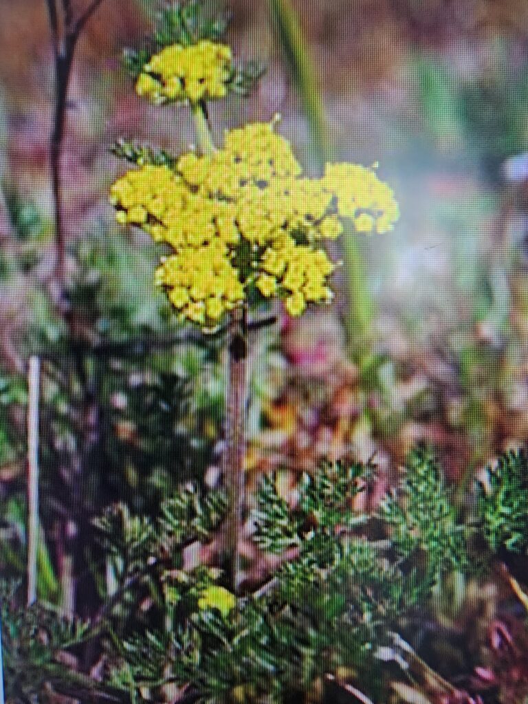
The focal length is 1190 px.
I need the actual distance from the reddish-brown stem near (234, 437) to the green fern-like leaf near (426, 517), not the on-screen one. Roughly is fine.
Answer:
6 cm.
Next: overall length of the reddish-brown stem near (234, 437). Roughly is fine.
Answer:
9 cm.
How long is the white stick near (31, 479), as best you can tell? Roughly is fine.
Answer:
8 cm.
